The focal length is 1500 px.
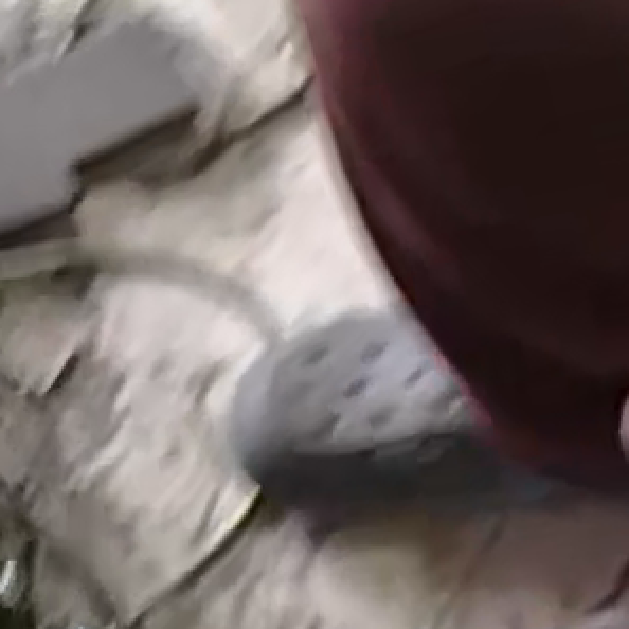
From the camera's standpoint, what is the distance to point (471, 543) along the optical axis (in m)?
0.905

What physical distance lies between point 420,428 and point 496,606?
0.118m

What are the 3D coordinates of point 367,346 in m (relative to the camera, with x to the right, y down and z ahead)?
(0.031, 0.018, 0.887)

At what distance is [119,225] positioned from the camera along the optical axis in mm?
953

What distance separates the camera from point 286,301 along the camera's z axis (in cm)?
95.3

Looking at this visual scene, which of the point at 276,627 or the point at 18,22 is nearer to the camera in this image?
the point at 276,627

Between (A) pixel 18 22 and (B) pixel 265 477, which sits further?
(A) pixel 18 22

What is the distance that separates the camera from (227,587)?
0.904 m

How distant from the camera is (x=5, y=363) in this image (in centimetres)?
91.4

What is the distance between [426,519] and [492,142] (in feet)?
1.476

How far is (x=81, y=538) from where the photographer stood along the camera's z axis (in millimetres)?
894

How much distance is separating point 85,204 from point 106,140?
47mm

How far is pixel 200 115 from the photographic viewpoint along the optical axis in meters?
0.974

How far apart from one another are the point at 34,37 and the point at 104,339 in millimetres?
220

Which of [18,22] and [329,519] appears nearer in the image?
[329,519]

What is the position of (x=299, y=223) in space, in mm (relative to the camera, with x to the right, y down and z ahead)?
(-10, -59, 975)

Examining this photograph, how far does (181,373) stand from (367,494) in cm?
13.8

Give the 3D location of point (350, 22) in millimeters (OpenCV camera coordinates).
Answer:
(11, -89, 455)

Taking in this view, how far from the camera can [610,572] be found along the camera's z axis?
0.911 m

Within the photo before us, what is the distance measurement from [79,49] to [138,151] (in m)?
0.086

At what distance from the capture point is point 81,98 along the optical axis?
3.170 feet
